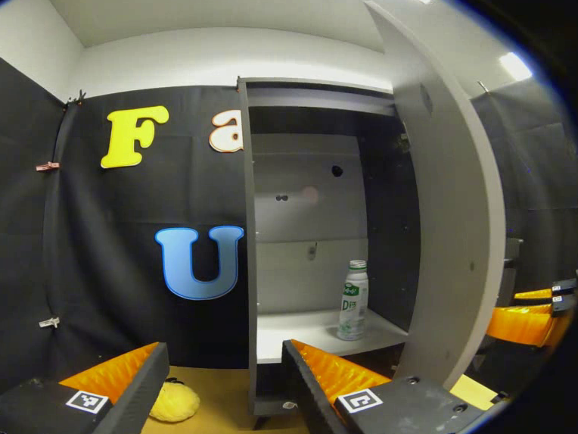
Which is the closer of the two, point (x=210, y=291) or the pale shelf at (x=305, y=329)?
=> pale shelf at (x=305, y=329)
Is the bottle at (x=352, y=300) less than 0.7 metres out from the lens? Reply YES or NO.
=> YES.
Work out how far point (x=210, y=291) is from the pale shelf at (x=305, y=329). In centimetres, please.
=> 40.9
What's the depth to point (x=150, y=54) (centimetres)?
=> 85.5
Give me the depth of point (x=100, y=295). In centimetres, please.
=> 66.5
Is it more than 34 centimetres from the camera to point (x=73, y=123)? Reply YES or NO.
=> YES.
